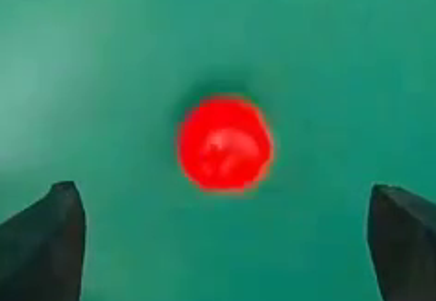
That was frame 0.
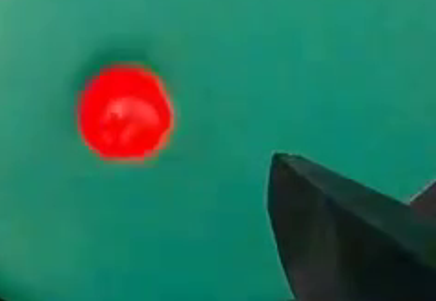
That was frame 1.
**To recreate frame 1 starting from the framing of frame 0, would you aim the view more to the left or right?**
right

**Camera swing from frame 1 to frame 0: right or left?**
left

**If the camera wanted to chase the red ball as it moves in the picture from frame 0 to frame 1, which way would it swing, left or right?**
left

